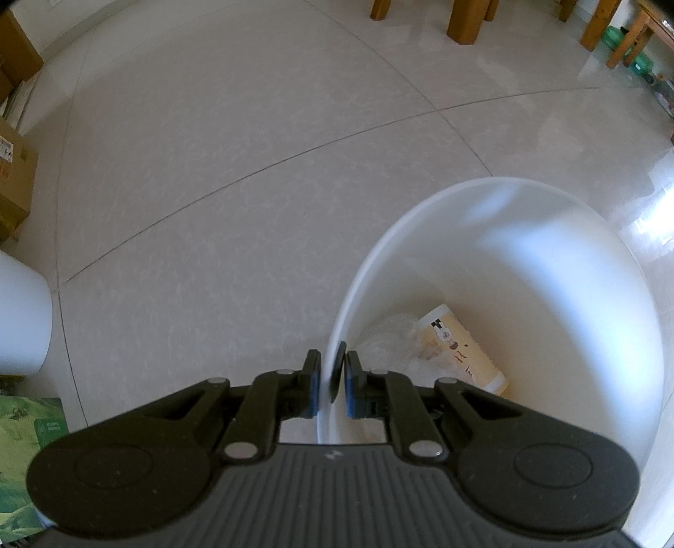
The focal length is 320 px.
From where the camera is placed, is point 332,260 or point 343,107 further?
point 343,107

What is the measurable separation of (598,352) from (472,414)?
0.620 feet

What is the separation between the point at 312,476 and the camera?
5.5cm

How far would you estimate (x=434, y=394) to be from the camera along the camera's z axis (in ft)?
0.300

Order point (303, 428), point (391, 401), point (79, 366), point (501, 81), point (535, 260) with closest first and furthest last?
point (391, 401) < point (535, 260) < point (303, 428) < point (79, 366) < point (501, 81)

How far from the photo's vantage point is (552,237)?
0.172 meters

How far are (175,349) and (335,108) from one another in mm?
436

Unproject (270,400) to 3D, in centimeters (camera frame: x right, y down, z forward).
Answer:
(-1.8, 3.0, 8.3)

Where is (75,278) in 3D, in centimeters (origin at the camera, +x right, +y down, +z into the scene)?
(-41.2, -2.2, 37.4)

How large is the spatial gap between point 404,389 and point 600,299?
186 millimetres

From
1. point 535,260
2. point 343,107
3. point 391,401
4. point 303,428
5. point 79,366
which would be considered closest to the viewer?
point 391,401

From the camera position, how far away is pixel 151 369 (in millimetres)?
344

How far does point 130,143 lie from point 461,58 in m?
0.709

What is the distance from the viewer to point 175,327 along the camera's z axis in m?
0.359

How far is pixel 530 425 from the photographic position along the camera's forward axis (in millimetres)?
64

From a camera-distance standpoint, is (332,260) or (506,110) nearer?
(332,260)

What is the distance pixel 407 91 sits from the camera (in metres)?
0.474

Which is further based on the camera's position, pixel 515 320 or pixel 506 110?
pixel 506 110

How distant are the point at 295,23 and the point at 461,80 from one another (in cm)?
41.4

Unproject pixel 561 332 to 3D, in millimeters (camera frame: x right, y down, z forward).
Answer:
(180, 33, 202)

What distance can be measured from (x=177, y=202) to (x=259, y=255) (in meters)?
0.161

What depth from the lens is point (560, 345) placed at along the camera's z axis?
20.3 cm

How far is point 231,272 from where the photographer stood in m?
0.380
